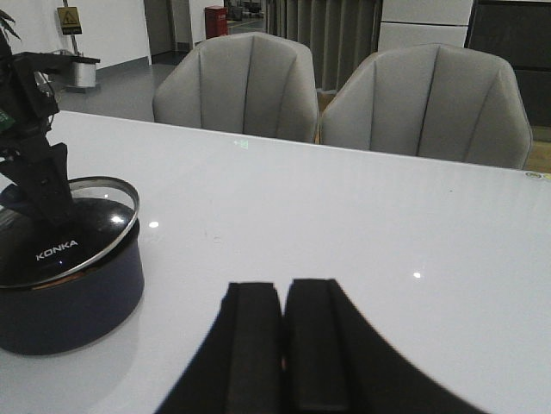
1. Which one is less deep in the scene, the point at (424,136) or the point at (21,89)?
the point at (21,89)
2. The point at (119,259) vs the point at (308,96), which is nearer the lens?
the point at (119,259)
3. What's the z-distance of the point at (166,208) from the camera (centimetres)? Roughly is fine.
66 centimeters
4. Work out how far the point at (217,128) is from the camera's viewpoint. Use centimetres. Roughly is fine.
125 centimeters
